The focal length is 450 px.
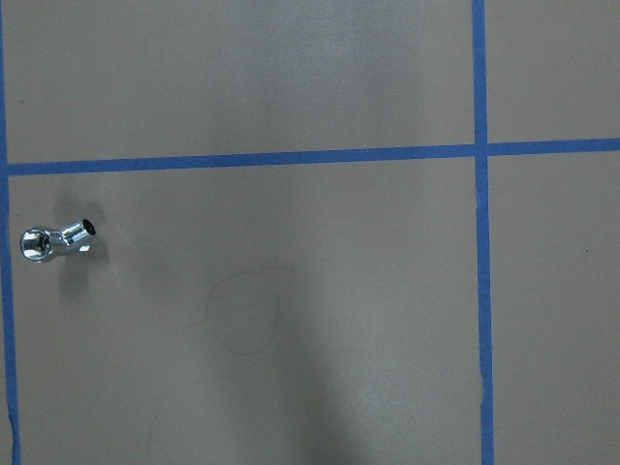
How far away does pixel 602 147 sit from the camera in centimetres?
35.8

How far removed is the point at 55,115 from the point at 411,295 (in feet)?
1.105

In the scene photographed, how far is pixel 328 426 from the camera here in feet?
1.233

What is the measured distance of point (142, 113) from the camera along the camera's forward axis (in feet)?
1.234

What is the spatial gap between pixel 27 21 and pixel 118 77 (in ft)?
0.307

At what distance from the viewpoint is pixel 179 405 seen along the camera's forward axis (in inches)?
15.02

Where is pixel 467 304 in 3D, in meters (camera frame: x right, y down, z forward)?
(0.129, 0.061, 0.367)

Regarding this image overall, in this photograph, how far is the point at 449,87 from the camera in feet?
1.192

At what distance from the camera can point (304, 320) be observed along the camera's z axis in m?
0.375

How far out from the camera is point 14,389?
15.28 inches

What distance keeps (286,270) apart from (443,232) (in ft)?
0.438

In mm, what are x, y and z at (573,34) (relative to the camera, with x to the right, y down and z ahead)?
(211, -158, 357)

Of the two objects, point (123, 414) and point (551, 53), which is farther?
point (123, 414)

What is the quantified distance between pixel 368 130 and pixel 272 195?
96 millimetres

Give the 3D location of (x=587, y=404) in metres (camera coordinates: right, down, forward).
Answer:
(0.227, 0.142, 0.365)

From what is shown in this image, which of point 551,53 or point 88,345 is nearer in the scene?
point 551,53

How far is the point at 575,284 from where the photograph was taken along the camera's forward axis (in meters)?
0.363

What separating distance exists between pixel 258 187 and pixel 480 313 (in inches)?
8.29

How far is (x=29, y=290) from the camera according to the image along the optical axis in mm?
385

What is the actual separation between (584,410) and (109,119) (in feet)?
1.518
